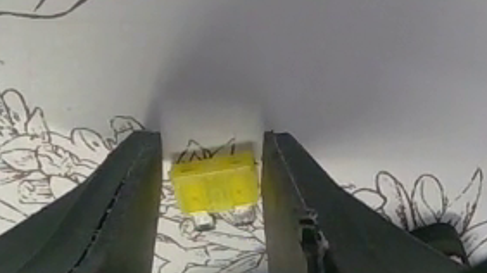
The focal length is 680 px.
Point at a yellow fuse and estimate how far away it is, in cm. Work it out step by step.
Pixel: (221, 182)
Opposite edges: (210, 158), (219, 209)
Size in pixels = √((219 - 210)² + (209 - 158)²) = 52 px
Real size ≈ 1.2 cm
Distance from the camera = focal length · real size / size in pixels = 680 · 1.2 / 52 = 15.7 cm
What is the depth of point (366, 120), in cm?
15.1
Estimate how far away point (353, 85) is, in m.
0.148
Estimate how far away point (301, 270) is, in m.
0.085
